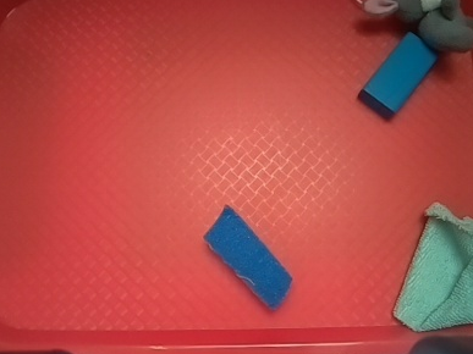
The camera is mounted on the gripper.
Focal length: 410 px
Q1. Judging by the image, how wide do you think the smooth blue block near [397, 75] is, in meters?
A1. Something like 0.033 meters.

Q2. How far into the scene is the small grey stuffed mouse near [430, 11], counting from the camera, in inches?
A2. It's 11.9 inches away.

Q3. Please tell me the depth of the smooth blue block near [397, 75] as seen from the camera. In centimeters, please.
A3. It's roughly 31.0 centimeters from the lens.

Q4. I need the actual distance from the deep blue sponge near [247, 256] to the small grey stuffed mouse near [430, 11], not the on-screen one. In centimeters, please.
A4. That's roughly 23.8 centimeters.

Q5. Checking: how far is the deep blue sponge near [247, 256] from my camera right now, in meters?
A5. The deep blue sponge near [247, 256] sits about 0.294 meters away.

